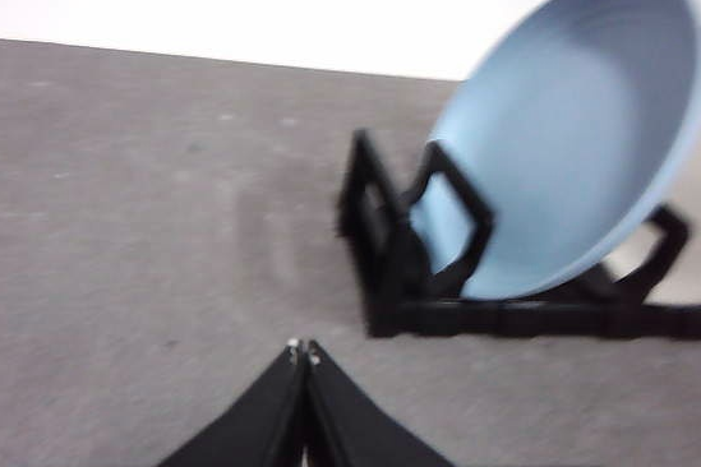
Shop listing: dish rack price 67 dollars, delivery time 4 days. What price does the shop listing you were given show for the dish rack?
The listing shows a price of 67 dollars for the dish rack.
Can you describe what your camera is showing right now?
A light blue plate leans in a black rack on a mottled grey-brown surface, with the dark tips of my gripper at the bottom of the view.
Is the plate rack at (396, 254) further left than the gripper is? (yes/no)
no
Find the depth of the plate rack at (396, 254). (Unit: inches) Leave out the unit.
11.9
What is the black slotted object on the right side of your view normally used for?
Holding plates upright
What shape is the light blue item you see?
Round, like a disc
